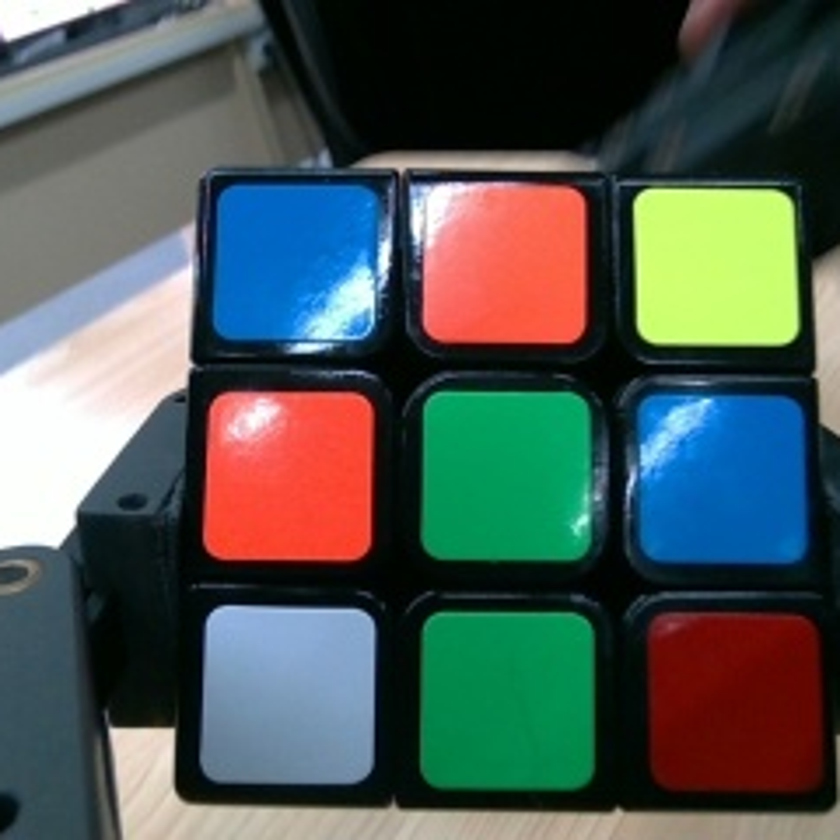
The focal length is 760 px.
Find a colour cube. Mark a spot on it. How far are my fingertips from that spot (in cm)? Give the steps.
Where the fingertips would meet: pixel (455, 433), depth ≈ 11.2 cm
Colour cube: pixel (505, 547), depth ≈ 7.2 cm
Forward = object depth − fingertip depth = 7.2 − 11.2 = -4.0 cm
Right of the fingertips ≈ 0.1 cm
Down from the fingertips ≈ 1.0 cm
Total distance = √(forward² + right² + down²) = √((-4.0)² + 0.1² + 1.0²) = 4.1 cm
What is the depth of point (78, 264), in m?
1.623
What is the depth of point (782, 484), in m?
0.071
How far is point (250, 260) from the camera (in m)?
0.074
